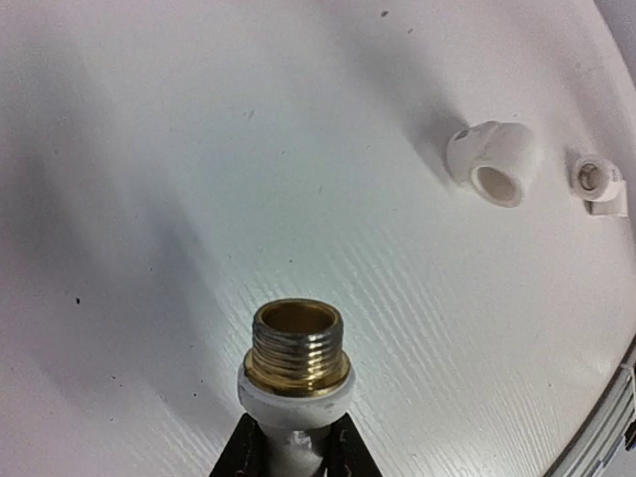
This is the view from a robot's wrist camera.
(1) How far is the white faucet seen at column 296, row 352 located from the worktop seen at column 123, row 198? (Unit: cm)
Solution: 12.2 cm
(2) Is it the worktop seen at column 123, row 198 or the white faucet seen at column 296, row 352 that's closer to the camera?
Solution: the white faucet
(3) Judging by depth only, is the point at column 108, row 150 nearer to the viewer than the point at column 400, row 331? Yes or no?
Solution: yes
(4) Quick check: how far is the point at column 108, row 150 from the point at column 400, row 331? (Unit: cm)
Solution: 17.5 cm
